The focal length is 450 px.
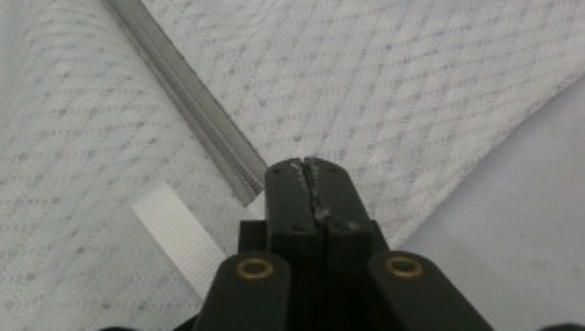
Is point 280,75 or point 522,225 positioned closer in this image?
point 522,225

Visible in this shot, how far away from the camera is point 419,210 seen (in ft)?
0.364

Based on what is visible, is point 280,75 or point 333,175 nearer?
point 333,175

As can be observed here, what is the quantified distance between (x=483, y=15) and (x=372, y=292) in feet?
0.340

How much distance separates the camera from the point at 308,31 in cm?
14.5

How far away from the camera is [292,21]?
0.148 meters

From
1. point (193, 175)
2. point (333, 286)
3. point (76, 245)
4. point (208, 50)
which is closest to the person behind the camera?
point (333, 286)

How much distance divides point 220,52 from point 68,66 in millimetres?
47

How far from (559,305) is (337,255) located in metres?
0.059

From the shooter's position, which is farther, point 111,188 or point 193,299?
point 111,188

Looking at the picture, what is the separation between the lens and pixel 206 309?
0.197 feet

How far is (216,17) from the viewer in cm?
15.3

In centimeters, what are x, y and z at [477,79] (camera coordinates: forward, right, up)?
(12.8, 5.2, 2.4)

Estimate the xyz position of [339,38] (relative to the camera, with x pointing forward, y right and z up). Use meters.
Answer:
(0.141, 0.014, 0.039)

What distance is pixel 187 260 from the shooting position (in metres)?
0.090

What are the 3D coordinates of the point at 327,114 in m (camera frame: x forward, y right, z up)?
(0.128, 0.010, 0.015)

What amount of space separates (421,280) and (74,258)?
0.077m

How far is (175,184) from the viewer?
0.381 feet

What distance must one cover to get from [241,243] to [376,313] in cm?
3.3

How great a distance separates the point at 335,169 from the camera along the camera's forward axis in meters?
0.095

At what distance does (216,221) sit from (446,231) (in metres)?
0.056

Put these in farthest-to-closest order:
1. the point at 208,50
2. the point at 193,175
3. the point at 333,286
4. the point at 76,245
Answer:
the point at 208,50, the point at 193,175, the point at 76,245, the point at 333,286

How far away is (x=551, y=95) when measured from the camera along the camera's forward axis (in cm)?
12.3
